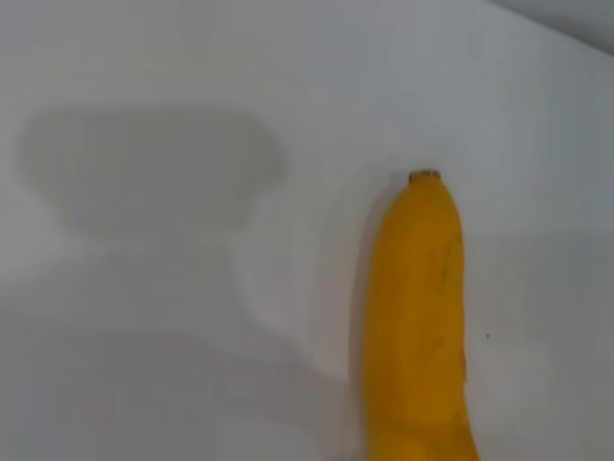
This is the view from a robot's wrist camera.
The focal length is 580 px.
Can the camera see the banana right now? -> yes
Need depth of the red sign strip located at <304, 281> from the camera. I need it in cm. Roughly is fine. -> not found
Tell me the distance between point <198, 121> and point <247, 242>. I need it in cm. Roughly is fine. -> 6
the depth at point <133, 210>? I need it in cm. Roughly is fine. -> 24
